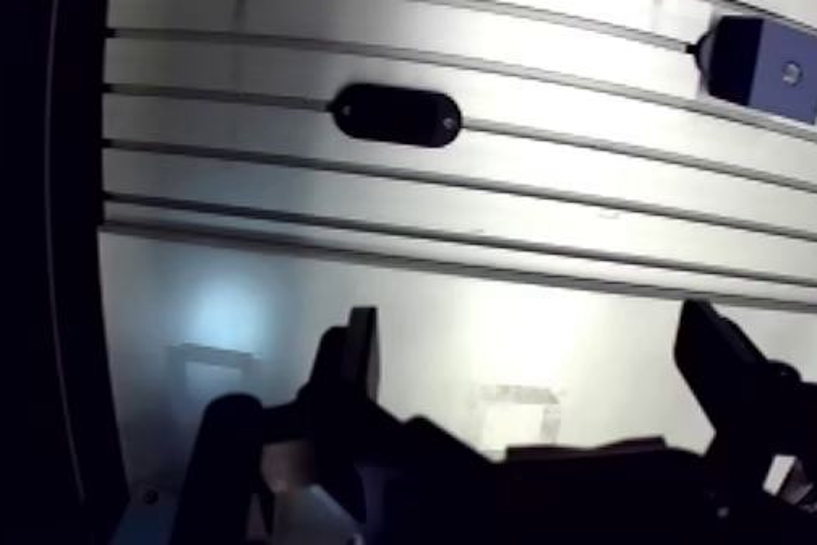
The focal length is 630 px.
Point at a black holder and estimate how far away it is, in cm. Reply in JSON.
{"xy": [399, 112], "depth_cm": 48.4}
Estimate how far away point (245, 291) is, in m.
0.539
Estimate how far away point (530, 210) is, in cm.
53.5
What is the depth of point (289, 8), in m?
0.471
